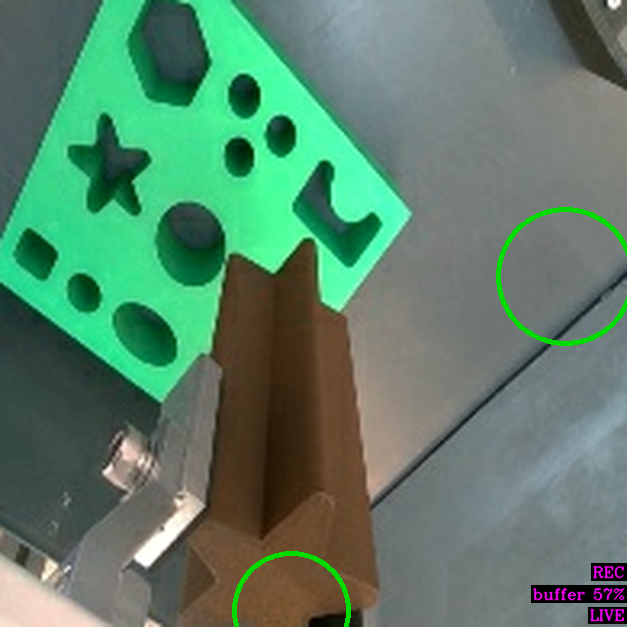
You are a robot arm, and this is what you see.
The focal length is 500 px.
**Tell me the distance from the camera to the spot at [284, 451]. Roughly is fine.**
approx. 13 centimetres

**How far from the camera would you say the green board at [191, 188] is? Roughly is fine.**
approx. 36 centimetres

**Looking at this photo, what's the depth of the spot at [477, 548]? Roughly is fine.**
approx. 51 centimetres

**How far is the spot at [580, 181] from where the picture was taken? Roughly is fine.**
approx. 44 centimetres

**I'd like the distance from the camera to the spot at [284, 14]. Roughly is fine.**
approx. 37 centimetres

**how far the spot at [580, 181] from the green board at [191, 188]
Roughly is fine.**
approx. 33 centimetres

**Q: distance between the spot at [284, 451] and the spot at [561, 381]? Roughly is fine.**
approx. 44 centimetres

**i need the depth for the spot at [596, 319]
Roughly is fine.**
approx. 49 centimetres

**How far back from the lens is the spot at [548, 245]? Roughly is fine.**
approx. 46 centimetres

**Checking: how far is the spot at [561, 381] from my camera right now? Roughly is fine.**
approx. 49 centimetres

